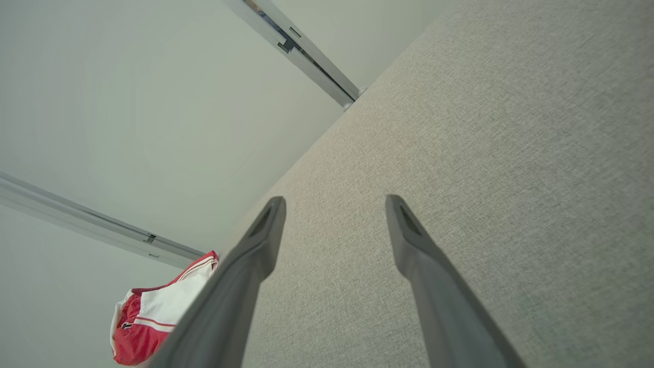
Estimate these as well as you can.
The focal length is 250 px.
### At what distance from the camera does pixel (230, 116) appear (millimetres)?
Looks like 807 millimetres.

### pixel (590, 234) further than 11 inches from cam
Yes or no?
no

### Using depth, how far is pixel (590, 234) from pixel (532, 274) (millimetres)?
roughly 36 millimetres

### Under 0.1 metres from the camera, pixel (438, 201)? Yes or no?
no

